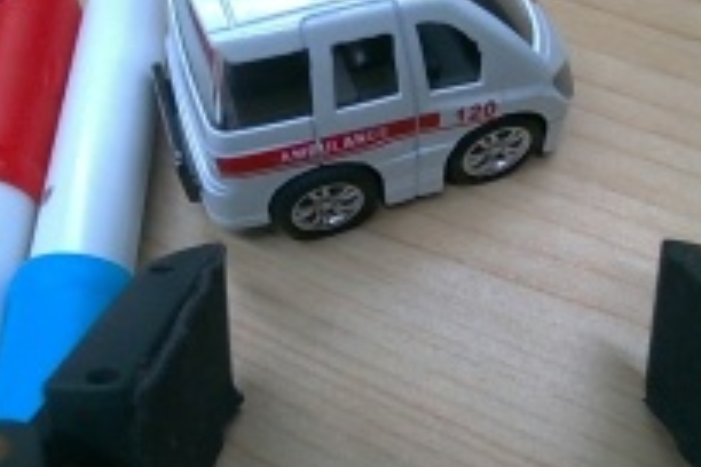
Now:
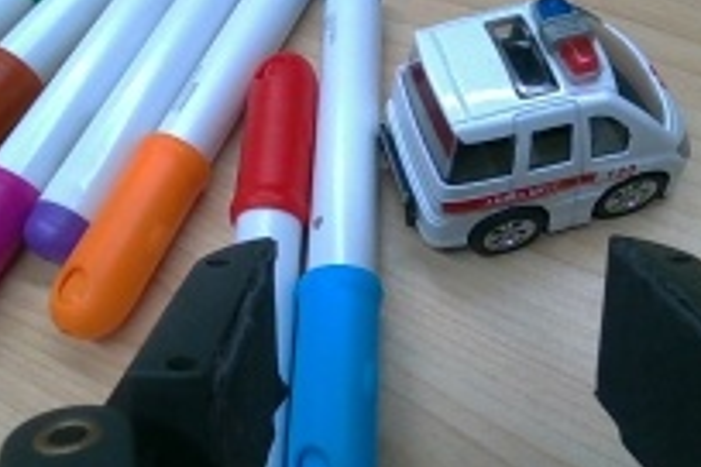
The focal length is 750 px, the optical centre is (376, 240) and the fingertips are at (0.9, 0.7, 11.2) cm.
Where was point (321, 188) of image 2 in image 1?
[62, 150]
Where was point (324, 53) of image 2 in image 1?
out of view
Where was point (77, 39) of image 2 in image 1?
out of view
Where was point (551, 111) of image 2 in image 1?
[357, 13]
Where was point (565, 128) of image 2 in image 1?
[382, 42]
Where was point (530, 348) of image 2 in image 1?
[358, 366]
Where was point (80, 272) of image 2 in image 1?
out of view
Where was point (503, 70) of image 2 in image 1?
out of view
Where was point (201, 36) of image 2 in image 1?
out of view
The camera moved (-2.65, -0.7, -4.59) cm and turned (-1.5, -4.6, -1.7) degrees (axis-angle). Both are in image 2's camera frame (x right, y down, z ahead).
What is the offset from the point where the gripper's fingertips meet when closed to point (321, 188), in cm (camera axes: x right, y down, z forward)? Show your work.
Same point in image 1: (62, 150)
Lens distortion: small
Corrected for the turn = (62, 150) rotated by (1.5, 4.6, 1.7) degrees = (133, 125)
Parallax in x = 133 - 321 = -188 px
Pixels from centre = 133 - 376 = -243 px
Depth = (focal length · move right - pixels from centre · move ahead) / parallax = (750 · (-2.65) - (-243) · (-4.59)) / (-188) = (-1987.5 - 1115.37) / (-188) = -3102.87 / (-188) = 16.5 cm
Right of the camera = (x - centre x) · depth / focal length = (321 - 376) · 16.5 / 750 = -1.2 cm
Down from the camera = (y - centre y) · depth / focal length = (188 - 240) · 16.5 / 750 = -1.1 cm
Offset = (right, down, depth) - fingertips = (-1.2, -1.1, 16.5) - (0.9, 0.7, 11.2) = (-2.1, -1.8, 5.3) cm
Between the fingers? no
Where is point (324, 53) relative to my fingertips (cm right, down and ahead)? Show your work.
Same point in image 1: out of view, so can't triangulate
Estimated depth ≈ 18.3 cm
Right of the camera = (x - centre x) · depth / focal length = (324 - 376) · 18.3 / 750 = -1.3 cm
Down from the camera = (y - centre y) · depth / focal length = (53 - 240) · 18.3 / 750 = -4.6 cm
Offset = (right, down, depth) - fingertips = (-1.3, -4.6, 18.3) - (0.9, 0.7, 11.2) = (-2.2, -5.3, 7.1) cm
Between the fingers? no
